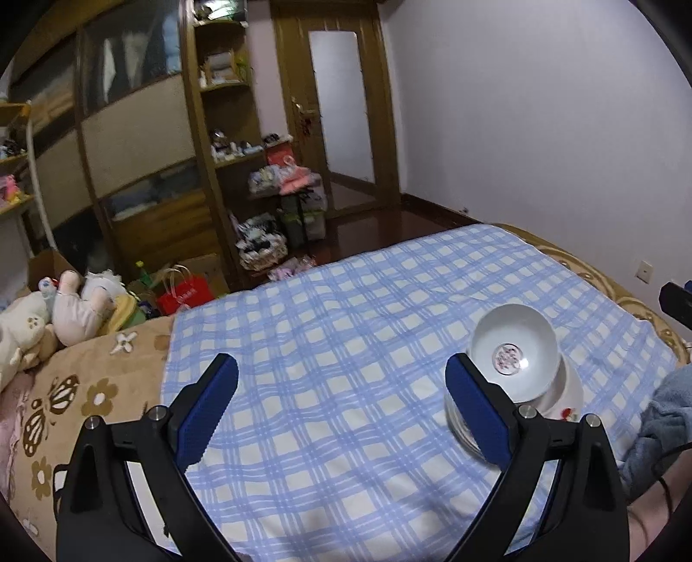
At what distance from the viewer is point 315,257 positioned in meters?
1.639

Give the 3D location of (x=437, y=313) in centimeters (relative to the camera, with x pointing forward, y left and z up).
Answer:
(41.7, -15.6, -5.2)

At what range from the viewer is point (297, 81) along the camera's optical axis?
155.1 centimetres

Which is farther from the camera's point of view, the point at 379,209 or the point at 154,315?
the point at 379,209

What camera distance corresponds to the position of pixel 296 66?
4.868ft

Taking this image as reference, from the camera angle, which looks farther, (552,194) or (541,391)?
(552,194)

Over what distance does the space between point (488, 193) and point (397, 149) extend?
1.005 meters

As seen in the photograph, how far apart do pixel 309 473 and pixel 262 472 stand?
0.190 ft

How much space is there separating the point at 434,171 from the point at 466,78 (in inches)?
32.23

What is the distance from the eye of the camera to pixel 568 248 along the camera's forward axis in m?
1.037

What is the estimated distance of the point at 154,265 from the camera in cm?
126.2

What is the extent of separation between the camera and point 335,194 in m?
2.159

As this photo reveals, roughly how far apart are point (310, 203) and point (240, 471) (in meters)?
1.582

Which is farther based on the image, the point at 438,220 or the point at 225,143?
the point at 438,220

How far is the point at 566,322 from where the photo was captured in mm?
342

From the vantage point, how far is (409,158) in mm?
2077

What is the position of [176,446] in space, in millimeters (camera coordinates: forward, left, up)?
(54, 47, -47)
